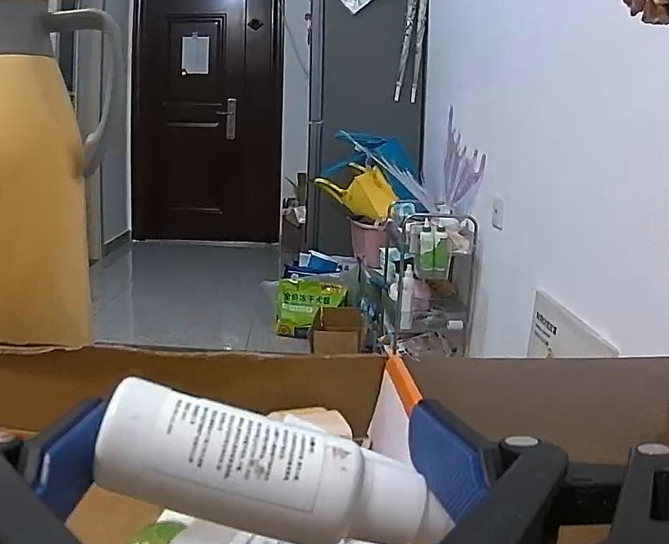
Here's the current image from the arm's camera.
Work out whether the white bottle at (253, 465) or point (165, 195) is the more distant one. Use a full sentence. For the white bottle at (253, 465) versus point (165, 195), the deeper object is point (165, 195).
Work out whether point (278, 527) or point (17, 400) is the more distant one. Use a full sentence. For point (278, 527) versus point (17, 400), the deeper object is point (17, 400).
Work out whether point (446, 99) or point (32, 339) is the more distant one. Use a full sentence. For point (446, 99) versus point (32, 339), the deeper object is point (446, 99).
Work out whether point (405, 53) or point (611, 118) is the more distant one. Use a full sentence. For point (405, 53) versus point (611, 118), the deeper object is point (405, 53).
Give an estimate of the distance between the white bottle at (253, 465) and point (446, 99). Use inches. Use a full sentence. The distance from the white bottle at (253, 465) to point (446, 99) is 98.1 inches.
